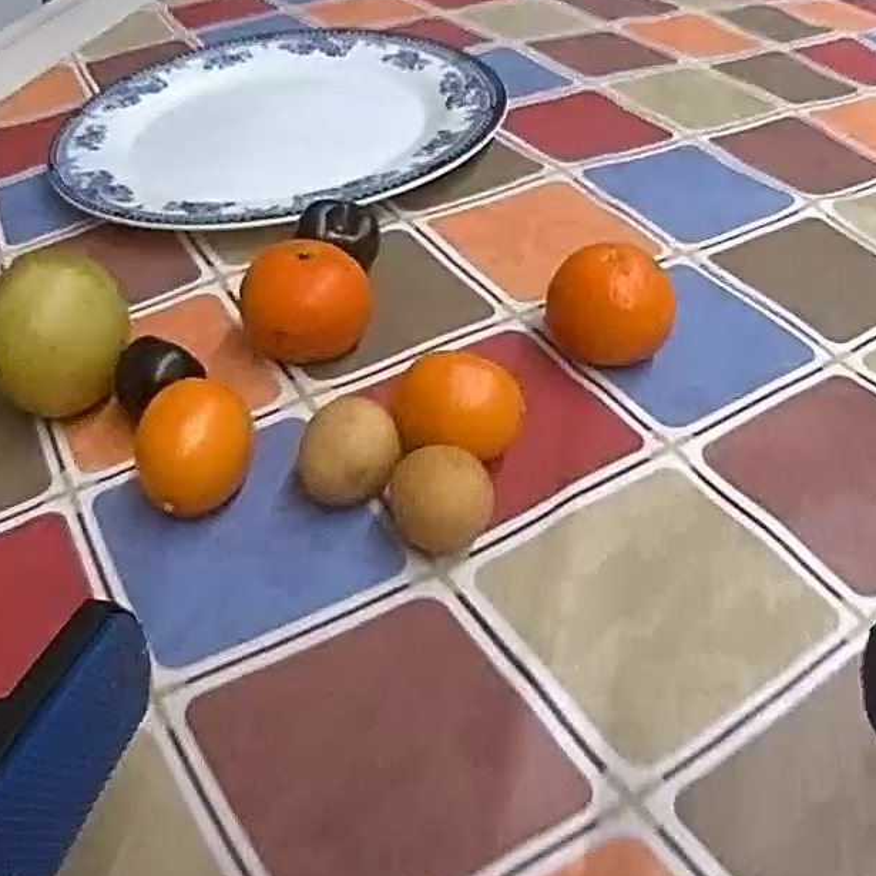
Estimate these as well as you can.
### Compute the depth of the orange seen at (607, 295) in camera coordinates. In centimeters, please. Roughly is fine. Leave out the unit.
26

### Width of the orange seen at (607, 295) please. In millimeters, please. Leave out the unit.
38

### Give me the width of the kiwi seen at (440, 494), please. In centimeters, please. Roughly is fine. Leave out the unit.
3

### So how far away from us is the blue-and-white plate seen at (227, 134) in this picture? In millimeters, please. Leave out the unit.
395

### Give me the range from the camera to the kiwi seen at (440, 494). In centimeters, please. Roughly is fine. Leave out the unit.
21

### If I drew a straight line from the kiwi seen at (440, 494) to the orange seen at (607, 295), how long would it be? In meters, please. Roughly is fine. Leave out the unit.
0.08

